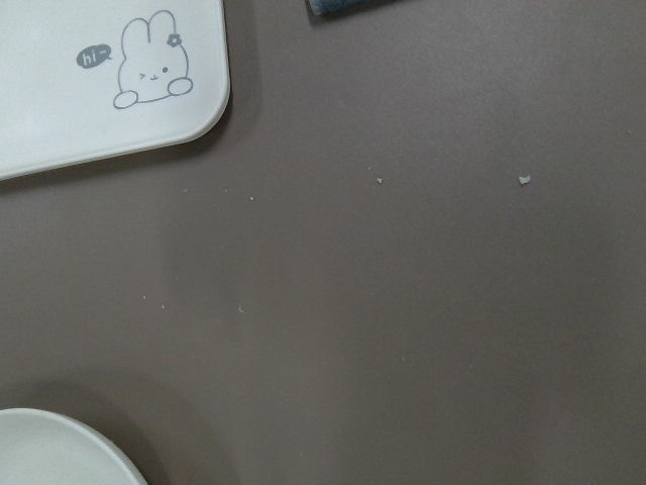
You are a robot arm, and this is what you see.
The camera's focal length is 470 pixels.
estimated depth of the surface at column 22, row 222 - 33 cm
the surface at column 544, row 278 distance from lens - 24 cm
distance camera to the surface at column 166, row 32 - 31 cm
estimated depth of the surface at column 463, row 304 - 25 cm
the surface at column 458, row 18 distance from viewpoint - 27 cm
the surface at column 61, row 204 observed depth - 32 cm
